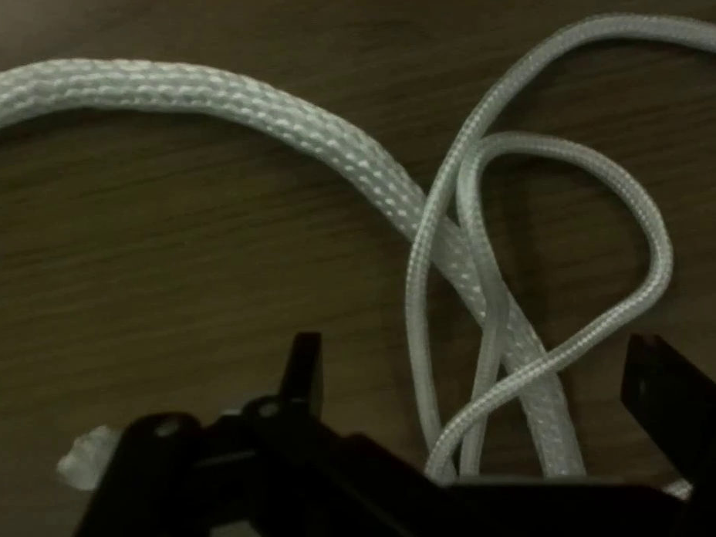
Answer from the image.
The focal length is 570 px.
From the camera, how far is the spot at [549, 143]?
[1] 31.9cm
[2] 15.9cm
2
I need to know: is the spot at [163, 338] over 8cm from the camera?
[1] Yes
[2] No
1
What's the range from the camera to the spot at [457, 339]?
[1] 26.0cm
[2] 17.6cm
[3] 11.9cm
2
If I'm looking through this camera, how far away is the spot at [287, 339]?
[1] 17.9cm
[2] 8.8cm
1
